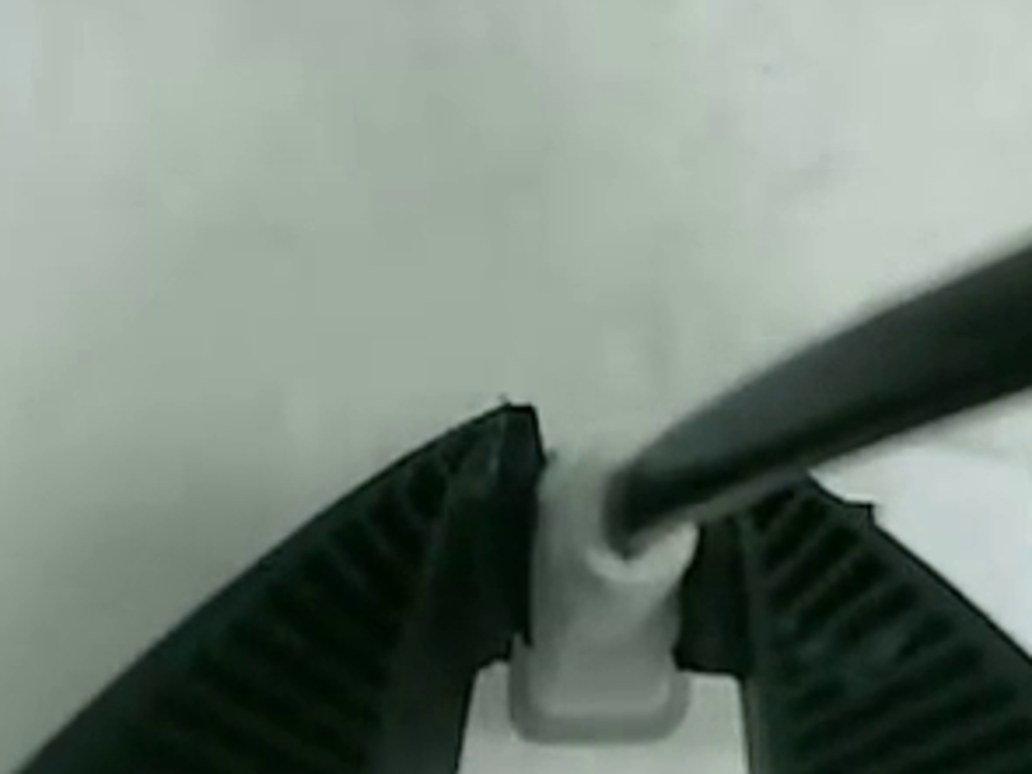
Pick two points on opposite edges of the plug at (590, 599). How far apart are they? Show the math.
True size ≈ 1.2 cm
Opposite edges: (529, 597), (676, 604)
Size in pixels = √((676 − 529)² + (604 − 597)²) = 147 px
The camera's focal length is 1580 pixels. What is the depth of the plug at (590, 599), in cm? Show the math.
Depth = focal length × true size ÷ size in pixels = 1580 × 1.2 ÷ 147 = 12.9 cm
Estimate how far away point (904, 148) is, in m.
0.180
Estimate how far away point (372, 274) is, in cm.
17.7
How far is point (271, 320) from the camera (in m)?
0.175
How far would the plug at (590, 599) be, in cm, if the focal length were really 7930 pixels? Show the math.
Depth = focal length × true size ÷ size in pixels = 7930 × 1.2 ÷ 147 = 64.7 cm
